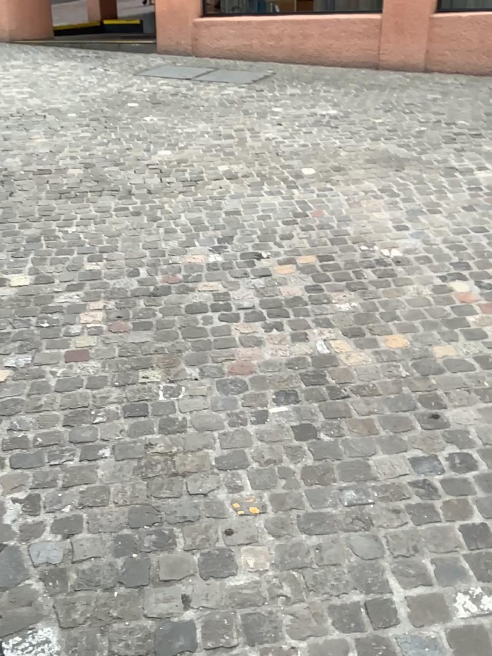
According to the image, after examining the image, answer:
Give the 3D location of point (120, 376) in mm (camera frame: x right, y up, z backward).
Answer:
(-467, -180, -2756)

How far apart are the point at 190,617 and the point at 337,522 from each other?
1.64ft

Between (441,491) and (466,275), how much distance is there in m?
1.56

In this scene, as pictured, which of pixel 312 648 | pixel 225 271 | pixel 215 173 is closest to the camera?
pixel 312 648

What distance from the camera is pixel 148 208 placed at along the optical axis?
14.3 ft

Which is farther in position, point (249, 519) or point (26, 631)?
point (249, 519)

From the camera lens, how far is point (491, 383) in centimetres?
267

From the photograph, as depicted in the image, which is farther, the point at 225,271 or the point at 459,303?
the point at 225,271

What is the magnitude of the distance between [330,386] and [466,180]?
253cm

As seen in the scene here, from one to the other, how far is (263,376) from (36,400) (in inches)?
32.3

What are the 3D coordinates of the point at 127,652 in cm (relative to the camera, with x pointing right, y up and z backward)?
(-27, -75, -172)

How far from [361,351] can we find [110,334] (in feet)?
3.35

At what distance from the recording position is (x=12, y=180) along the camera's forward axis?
4834mm

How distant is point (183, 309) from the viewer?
10.6ft

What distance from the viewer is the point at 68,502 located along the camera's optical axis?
2.16 metres

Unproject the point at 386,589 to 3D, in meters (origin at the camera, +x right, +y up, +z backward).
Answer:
(0.35, -0.65, -1.86)

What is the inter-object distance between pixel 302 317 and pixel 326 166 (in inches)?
84.4

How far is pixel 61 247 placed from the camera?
387cm

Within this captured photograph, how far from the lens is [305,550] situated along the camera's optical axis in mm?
1983

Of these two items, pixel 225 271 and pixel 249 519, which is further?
pixel 225 271

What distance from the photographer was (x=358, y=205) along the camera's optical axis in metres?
4.34

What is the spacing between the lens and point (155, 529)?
6.75ft

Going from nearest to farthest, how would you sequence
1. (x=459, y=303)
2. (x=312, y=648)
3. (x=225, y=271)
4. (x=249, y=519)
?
(x=312, y=648) < (x=249, y=519) < (x=459, y=303) < (x=225, y=271)
